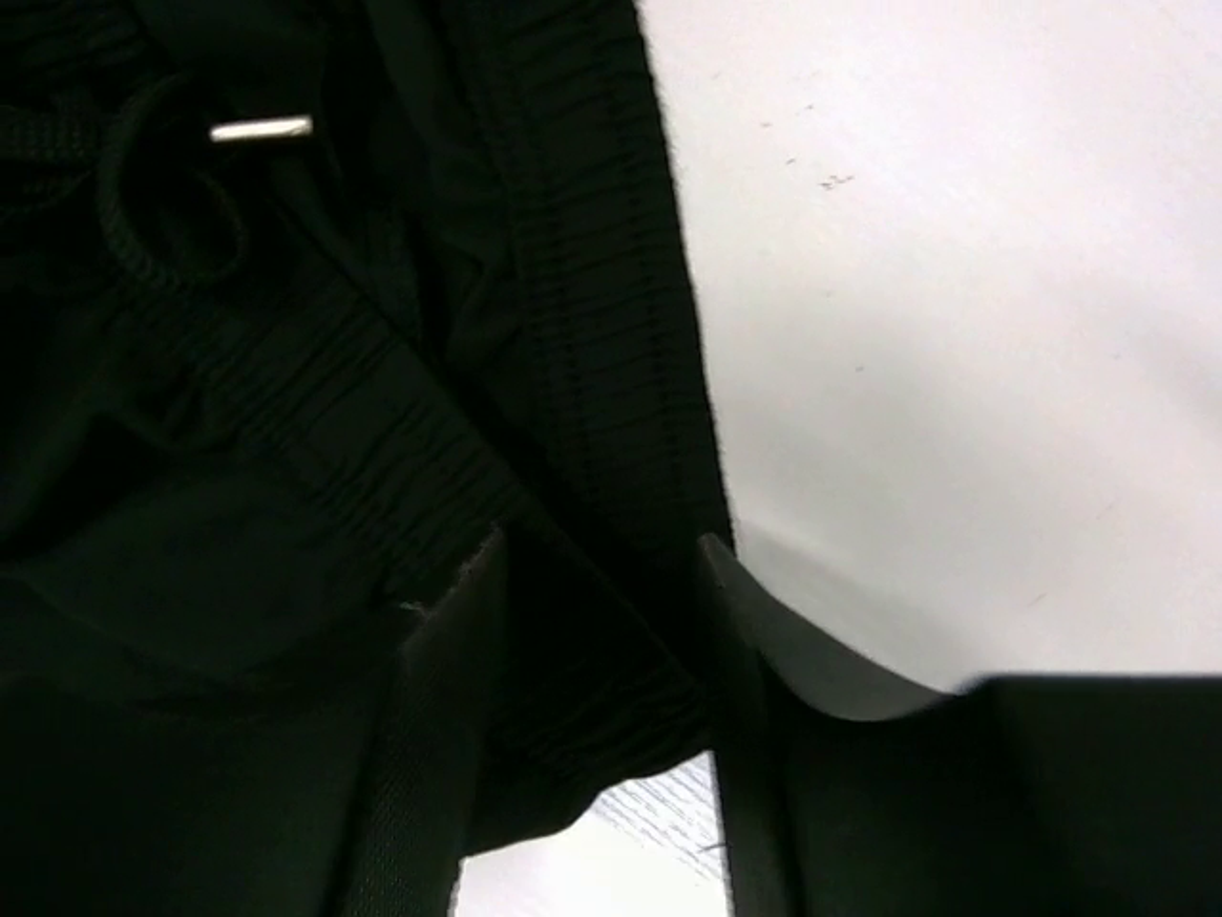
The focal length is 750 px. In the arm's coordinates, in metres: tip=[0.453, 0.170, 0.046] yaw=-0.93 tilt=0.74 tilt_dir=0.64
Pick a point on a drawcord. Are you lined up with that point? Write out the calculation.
Drawcord: at (117, 205)
Going straight down, the gripper lands at: (601, 535)
Error right in the picture ≈ -0.088 m
Error up in the picture ≈ 0.066 m
Picture right, in the arm's axes = (cos(yaw), sin(yaw)) = (cos(-0.93), sin(-0.93)) = (0.598, -0.802)
Picture up, in the arm's axes = (-sin(yaw), cos(yaw)) = (0.802, 0.598)
Move = error right · picture right + error up · picture up = -0.088 · (0.598, -0.802) + 0.066 · (0.802, 0.598) = (0.000, 0.110) m
Target = tip + move = (0.453, 0.170) + (0.000, 0.110) = (0.453, 0.280) m
Length of the move = √(0.000² + 0.110²) = 0.110 m
Lined up (within 0.02 m)? 0.110 ≥ 0.02, so no
